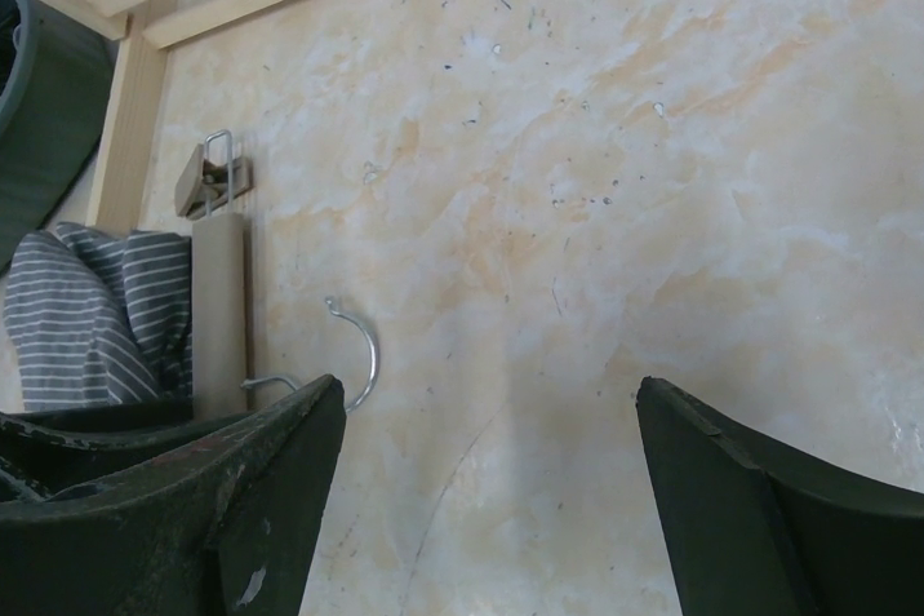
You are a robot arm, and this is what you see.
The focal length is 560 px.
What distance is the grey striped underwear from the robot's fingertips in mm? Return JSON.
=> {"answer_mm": 280}
